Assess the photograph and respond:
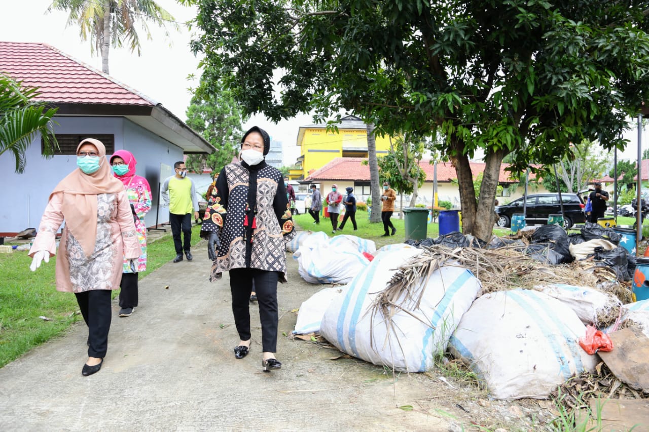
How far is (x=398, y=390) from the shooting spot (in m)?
2.91

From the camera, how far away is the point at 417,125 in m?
6.55

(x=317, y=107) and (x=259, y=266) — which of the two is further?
(x=317, y=107)

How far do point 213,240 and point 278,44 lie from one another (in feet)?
23.8

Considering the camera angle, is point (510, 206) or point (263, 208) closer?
point (263, 208)

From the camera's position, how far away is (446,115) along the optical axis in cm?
624

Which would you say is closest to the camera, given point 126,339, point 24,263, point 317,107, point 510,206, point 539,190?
point 126,339

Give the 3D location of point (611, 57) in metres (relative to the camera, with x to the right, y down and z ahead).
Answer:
(3.15, -1.74, 5.14)

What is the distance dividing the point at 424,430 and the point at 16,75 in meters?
11.0

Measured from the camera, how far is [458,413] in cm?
262

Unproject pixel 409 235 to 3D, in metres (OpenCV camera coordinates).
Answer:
(1.93, 0.44, 10.60)

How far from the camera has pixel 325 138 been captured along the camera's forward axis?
44.7 metres

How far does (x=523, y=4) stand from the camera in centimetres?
527

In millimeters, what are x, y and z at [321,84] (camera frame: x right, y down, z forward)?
(-59, -2769, 9875)

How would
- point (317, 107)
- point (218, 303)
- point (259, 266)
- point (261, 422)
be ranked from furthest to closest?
1. point (317, 107)
2. point (218, 303)
3. point (259, 266)
4. point (261, 422)

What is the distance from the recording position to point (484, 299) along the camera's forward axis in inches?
129

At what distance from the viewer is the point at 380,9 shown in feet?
21.0

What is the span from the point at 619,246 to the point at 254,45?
23.5ft

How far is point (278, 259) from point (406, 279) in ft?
2.99

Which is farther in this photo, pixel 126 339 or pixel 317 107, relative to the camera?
pixel 317 107

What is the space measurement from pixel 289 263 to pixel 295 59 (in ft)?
14.1

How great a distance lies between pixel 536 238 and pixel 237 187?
4.35 m

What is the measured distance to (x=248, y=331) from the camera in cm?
356
